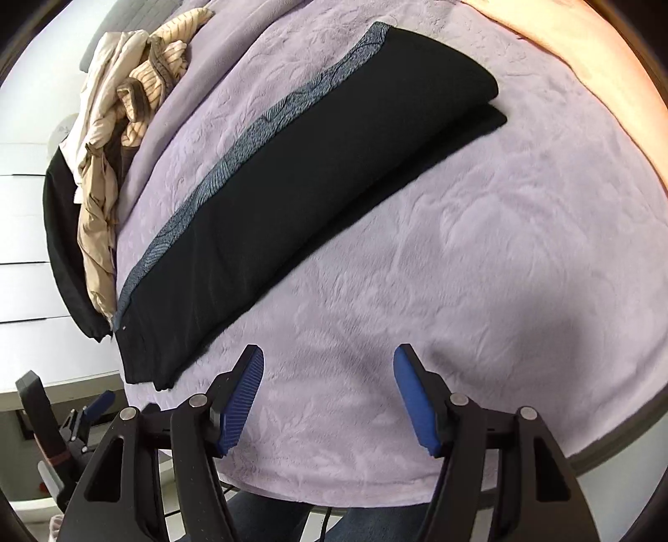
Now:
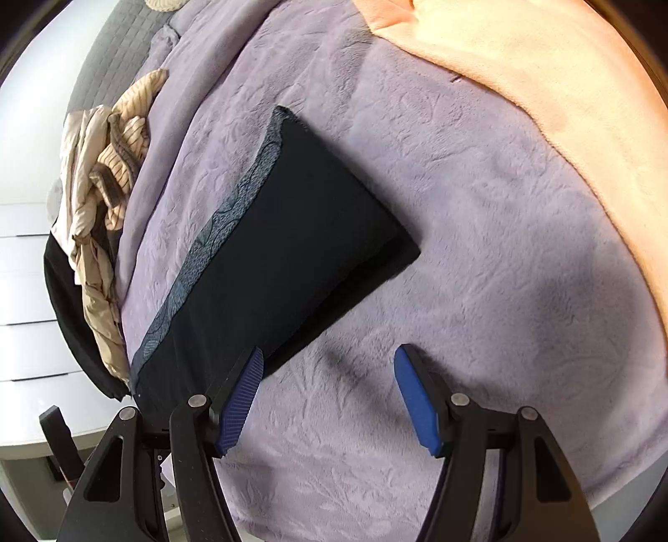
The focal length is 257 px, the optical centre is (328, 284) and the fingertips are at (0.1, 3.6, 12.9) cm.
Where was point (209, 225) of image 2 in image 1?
[281, 104]
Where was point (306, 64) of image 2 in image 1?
[398, 5]
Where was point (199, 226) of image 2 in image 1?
[261, 111]
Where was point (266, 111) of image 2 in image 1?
[357, 27]
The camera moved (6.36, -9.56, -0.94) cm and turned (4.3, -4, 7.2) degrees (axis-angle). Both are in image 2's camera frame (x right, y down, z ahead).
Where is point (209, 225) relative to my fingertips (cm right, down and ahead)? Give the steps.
Same point in image 1: (281, 104)
Lens distortion: too large to triangulate
Estimated depth ≈ 22.2 cm
Right of the camera ≈ -11.3 cm
Down from the camera ≈ -5.6 cm
Offset = (right, down, depth) − fingertips = (-11.3, -5.6, 22.2) − (0.1, 3.6, 12.9) = (-11.4, -9.2, 9.3) cm
Between the fingers? no
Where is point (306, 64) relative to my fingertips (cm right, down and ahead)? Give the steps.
Same point in image 1: (398, 5)
Lens distortion: too large to triangulate
Estimated depth ≈ 15.1 cm
Right of the camera ≈ -1.8 cm
Down from the camera ≈ -17.9 cm
Offset = (right, down, depth) − fingertips = (-1.8, -17.9, 15.1) − (0.1, 3.6, 12.9) = (-1.9, -21.5, 2.2) cm
Between the fingers? no
